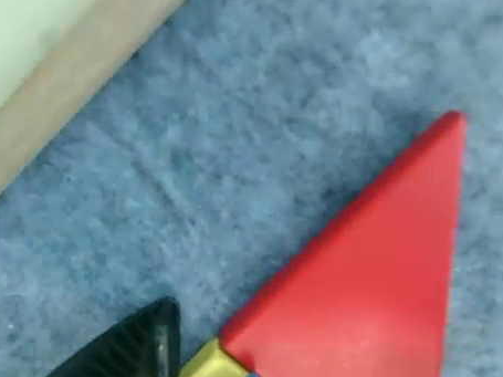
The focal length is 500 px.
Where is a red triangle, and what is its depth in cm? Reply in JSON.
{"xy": [342, 332], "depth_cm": 10.7}
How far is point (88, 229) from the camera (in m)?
0.108
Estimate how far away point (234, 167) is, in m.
0.104
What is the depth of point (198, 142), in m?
0.102
